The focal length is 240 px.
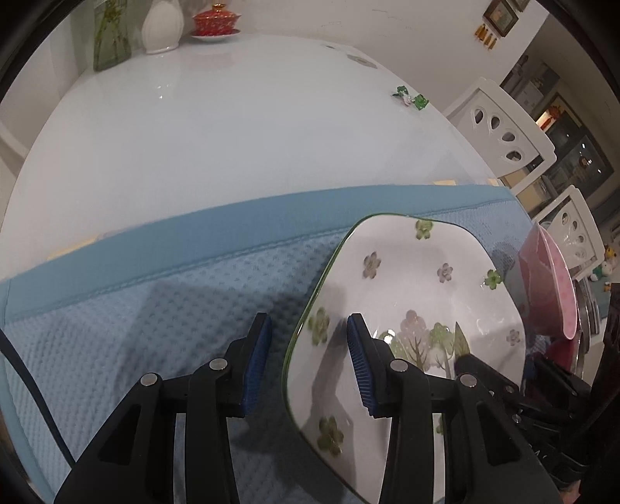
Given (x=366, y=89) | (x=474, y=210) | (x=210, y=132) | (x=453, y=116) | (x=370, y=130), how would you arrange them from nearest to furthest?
(x=210, y=132) → (x=474, y=210) → (x=370, y=130) → (x=366, y=89) → (x=453, y=116)

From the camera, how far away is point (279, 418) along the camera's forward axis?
0.322 feet

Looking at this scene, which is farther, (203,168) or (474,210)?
(474,210)

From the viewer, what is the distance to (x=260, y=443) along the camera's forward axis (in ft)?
0.294

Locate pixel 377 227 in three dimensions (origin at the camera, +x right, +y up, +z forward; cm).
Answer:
(4.0, 1.8, 13.1)

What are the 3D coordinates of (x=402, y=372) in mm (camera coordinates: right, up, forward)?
(33, -40, 71)

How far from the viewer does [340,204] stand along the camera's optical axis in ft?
0.534

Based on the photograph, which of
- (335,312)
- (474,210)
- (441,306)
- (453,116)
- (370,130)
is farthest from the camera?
(453,116)

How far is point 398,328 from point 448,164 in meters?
0.268

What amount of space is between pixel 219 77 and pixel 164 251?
0.885 feet

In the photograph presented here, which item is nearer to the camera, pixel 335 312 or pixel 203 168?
pixel 335 312

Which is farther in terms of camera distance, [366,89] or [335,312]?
[366,89]

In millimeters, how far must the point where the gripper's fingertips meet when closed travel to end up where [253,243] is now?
53

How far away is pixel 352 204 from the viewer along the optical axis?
0.166 meters

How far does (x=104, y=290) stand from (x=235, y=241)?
0.085m

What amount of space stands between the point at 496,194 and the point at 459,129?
0.450 metres

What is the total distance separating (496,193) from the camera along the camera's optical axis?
0.905 ft

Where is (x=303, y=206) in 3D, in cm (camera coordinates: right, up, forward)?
(-0.2, 3.5, 15.3)

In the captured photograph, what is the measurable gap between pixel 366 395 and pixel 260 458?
0.068m

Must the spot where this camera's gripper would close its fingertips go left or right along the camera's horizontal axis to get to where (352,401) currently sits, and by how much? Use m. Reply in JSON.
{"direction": "right", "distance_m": 0.024}

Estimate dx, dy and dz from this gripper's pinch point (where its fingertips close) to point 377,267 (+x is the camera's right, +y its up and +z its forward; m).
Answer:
(0.042, 0.030, 0.005)

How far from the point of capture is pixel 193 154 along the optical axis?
0.166 m

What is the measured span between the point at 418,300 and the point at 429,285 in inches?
0.63

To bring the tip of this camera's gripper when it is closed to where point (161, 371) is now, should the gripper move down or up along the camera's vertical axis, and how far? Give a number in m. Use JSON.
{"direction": "down", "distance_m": 0.021}

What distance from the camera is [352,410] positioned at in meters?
0.104

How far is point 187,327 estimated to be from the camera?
4.11 inches

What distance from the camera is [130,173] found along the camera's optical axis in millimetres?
144
